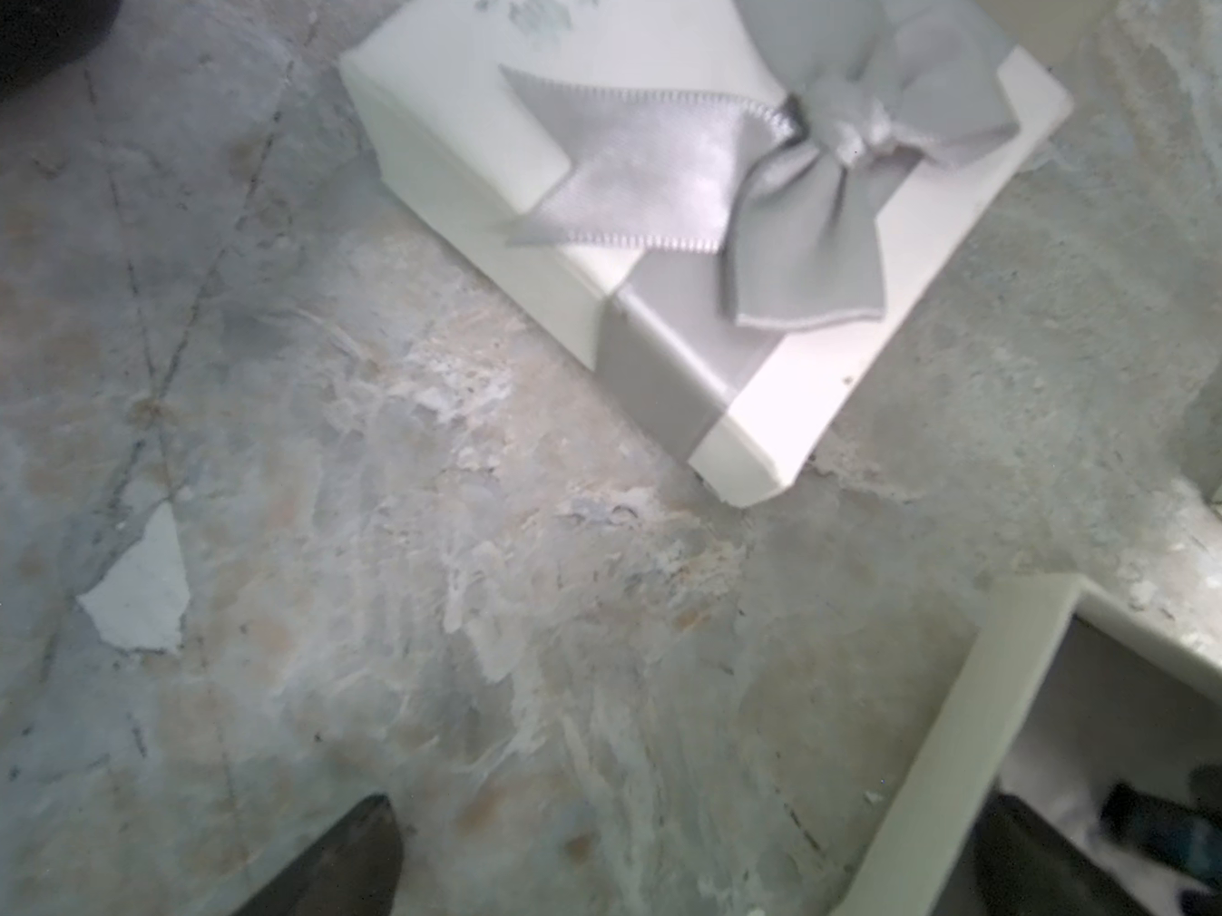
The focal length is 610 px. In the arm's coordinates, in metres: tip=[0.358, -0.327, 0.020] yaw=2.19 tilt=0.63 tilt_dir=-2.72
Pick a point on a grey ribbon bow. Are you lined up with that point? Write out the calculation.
Grey ribbon bow: pixel (676, 151)
Spot straight below the gripper: (679, 789)
Error right in the image ≈ -0.006 m
Error up in the image ≈ 0.084 m
Image right, in the arm's axes = (cos(yaw), sin(yaw)) = (cos(2.19), sin(2.19)) = (-0.580, 0.814)
Image up, in the arm's axes = (-sin(yaw), cos(yaw)) = (-0.814, -0.580)
Move = error right × image right + error up × image up = -0.006 × (-0.580, 0.814) + 0.084 × (-0.814, -0.580) = (-0.065, -0.054) m
Goal = tip + move = (0.358, -0.327) + (-0.065, -0.054) = (0.293, -0.381) m
Length of the move = √((-0.065)² + (-0.054)²) = 0.085 m
Lined up (within 0.02 m)? 0.085 ≥ 0.02, so no
